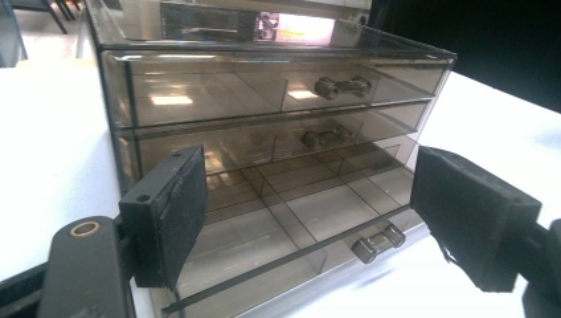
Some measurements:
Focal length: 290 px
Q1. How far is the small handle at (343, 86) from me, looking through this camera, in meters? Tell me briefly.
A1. Estimated at 0.163 m.

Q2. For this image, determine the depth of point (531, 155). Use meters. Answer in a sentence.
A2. That's 0.350 m.

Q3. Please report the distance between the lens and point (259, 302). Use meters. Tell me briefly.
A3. Close to 0.133 m.

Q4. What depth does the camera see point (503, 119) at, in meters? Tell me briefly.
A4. About 0.450 m from the camera.

